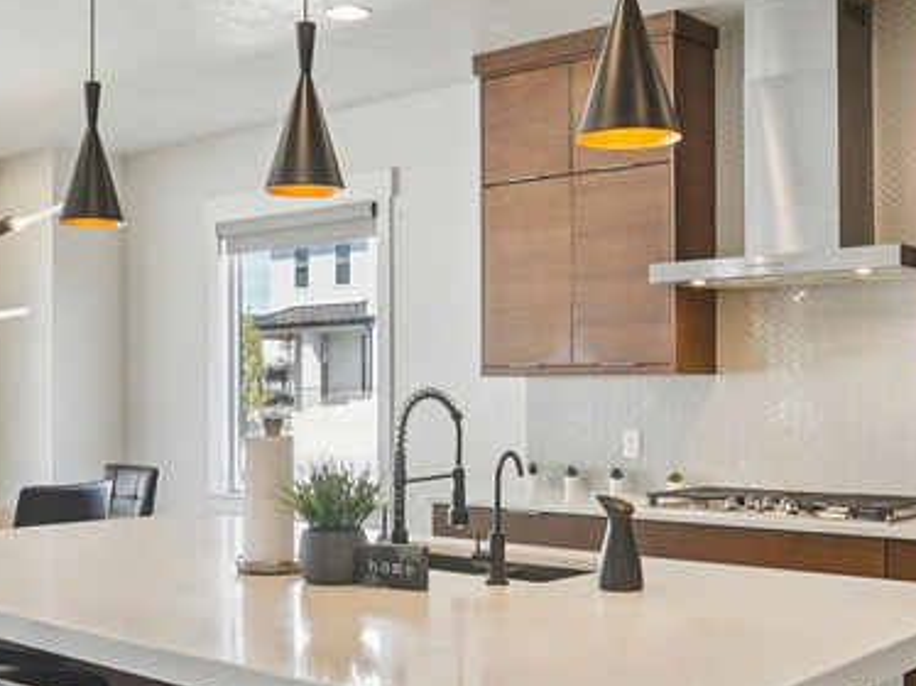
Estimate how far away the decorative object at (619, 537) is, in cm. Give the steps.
Edge pixels: (618, 496), (619, 593)
True size ≈ 20.6 cm
Size in pixels = sqrt((619 - 618)^2 + (593 - 496)^2) = 97 px
Focal length ≈ 1250 px
Distance = focal length * true size / size in pixels = 1250 * 20.6 / 97 = 265.5 cm
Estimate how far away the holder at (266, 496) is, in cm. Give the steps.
Edge pixels: (271, 435), (266, 575)
True size ≈ 33.0 cm
Size in pixels = sqrt((271 - 266)^2 + (575 - 435)^2) = 140 px
Distance = focal length * true size / size in pixels = 1250 * 33.0 / 140 = 294.6 cm
